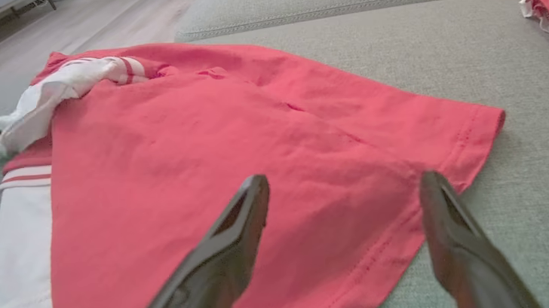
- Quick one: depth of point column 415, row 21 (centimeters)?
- It's roughly 33.0 centimeters from the lens.
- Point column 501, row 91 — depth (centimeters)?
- Roughly 21.1 centimeters from the viewpoint.
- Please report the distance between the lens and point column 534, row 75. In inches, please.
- Around 8.5 inches.
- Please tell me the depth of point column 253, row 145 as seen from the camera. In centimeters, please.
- Point column 253, row 145 sits about 17.8 centimeters away.
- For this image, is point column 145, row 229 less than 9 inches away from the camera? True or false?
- true
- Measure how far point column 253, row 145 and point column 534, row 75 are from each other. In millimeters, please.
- About 186 millimeters.
